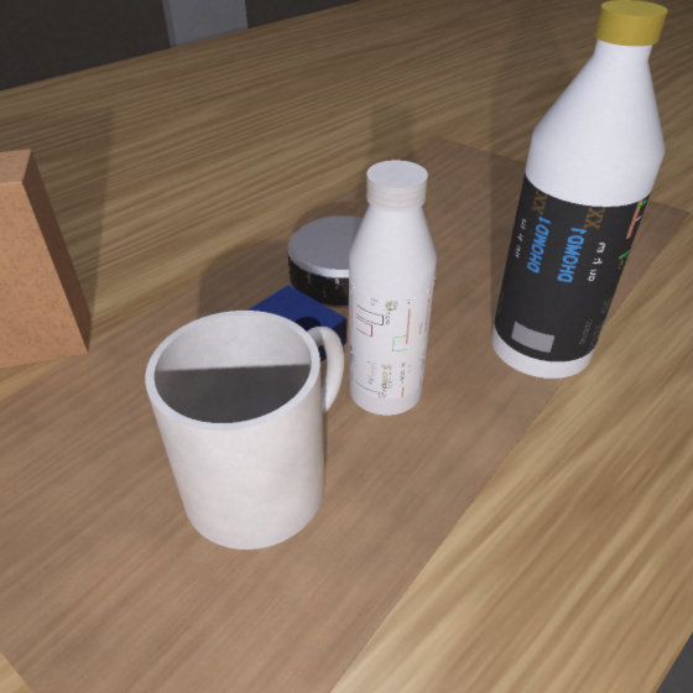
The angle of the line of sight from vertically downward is 48 degrees.
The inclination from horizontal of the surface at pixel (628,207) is 90 degrees.
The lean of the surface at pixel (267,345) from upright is 0 degrees.
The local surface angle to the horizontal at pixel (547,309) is 90 degrees.
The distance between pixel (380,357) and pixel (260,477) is 10.9 centimetres.
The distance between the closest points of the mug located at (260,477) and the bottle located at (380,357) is 1.4 centimetres.
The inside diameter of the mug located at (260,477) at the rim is 7.2 centimetres.
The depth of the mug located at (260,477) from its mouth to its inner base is 8.8 centimetres.
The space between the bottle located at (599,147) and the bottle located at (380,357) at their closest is 6.2 centimetres.
